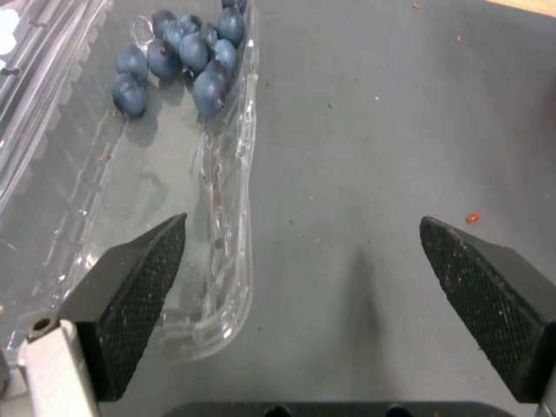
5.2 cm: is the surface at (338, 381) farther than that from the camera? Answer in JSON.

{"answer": true}

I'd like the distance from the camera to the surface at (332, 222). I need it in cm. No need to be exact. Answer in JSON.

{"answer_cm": 16}

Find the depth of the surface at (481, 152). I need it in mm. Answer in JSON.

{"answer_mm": 203}

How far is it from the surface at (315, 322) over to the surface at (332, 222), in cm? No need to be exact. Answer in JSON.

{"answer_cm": 5}

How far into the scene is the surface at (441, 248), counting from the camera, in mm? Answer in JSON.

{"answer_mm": 106}

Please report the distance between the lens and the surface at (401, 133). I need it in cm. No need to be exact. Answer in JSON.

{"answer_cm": 20}

